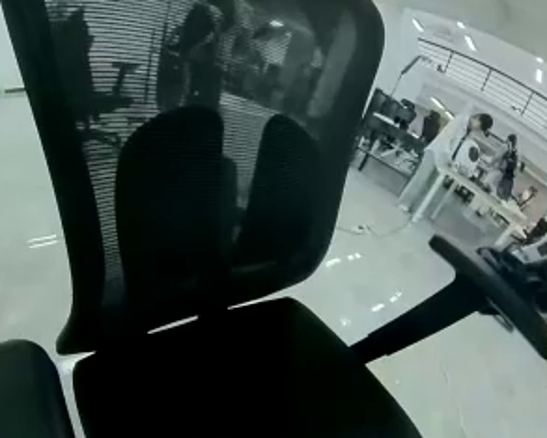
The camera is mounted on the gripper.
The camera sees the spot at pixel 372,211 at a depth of 3.23 m.
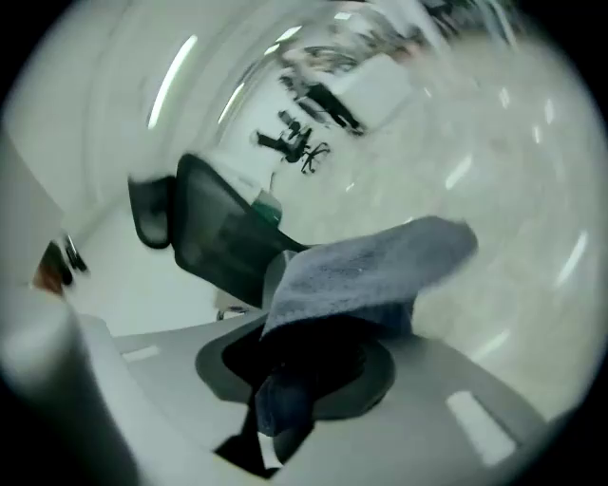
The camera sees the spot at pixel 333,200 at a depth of 1.52 m.
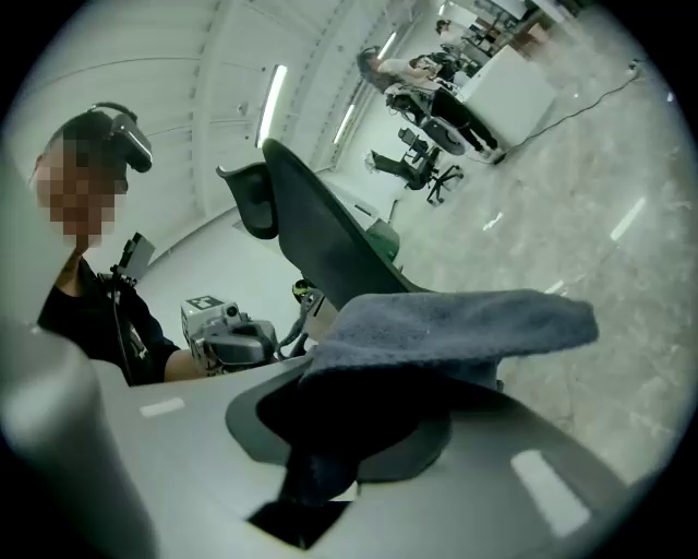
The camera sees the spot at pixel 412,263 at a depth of 1.90 m.
